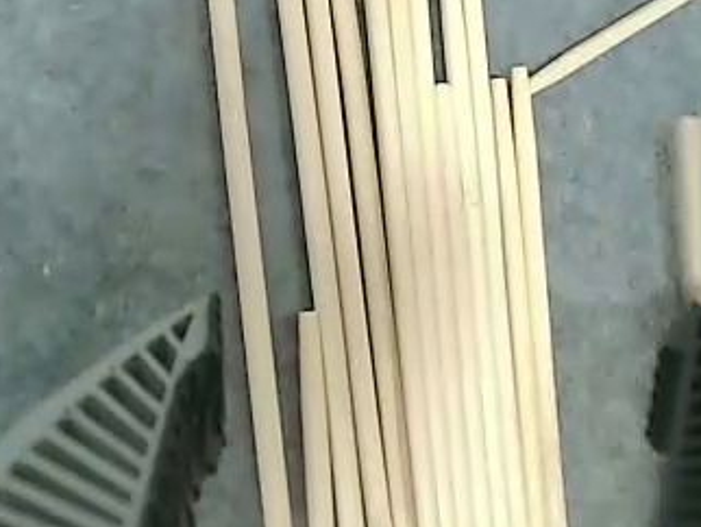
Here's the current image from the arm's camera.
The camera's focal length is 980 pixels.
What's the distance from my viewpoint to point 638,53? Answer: 28.7 centimeters
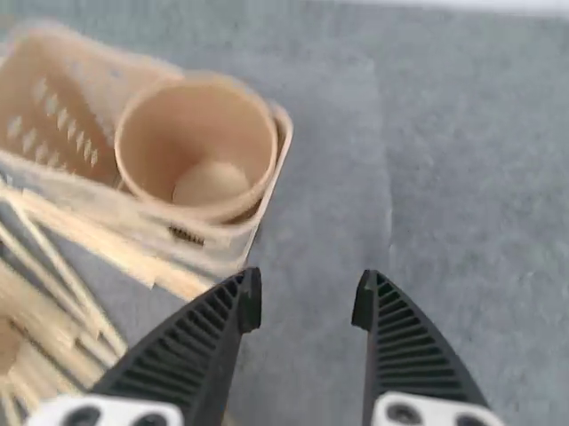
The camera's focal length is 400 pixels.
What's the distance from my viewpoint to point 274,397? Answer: 31.9 centimeters
